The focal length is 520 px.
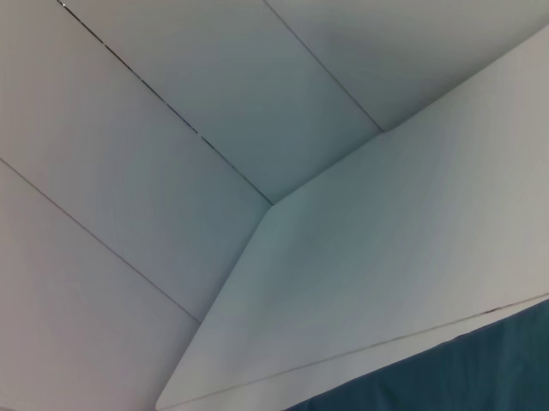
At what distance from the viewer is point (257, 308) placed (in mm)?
891

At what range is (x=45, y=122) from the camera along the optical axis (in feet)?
3.293

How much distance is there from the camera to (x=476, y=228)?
57.8cm

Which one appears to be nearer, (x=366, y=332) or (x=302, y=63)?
(x=366, y=332)

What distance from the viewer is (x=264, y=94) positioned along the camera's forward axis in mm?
1092

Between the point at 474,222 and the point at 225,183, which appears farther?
the point at 225,183

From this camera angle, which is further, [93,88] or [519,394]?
[93,88]

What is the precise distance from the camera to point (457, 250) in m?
0.573

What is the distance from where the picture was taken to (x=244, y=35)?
1.018 metres

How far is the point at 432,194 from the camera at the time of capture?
712 mm

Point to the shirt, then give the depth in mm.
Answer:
(463, 369), 435 mm

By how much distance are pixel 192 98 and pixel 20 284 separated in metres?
0.518

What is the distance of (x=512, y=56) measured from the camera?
2.803ft

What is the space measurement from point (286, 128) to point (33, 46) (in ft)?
1.736

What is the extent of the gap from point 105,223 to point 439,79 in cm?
68.5

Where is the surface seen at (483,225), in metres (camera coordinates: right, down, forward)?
(0.223, 0.019, 0.572)

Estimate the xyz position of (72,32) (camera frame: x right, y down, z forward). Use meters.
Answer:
(-0.430, -0.365, 1.092)

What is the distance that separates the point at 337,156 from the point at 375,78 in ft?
0.680
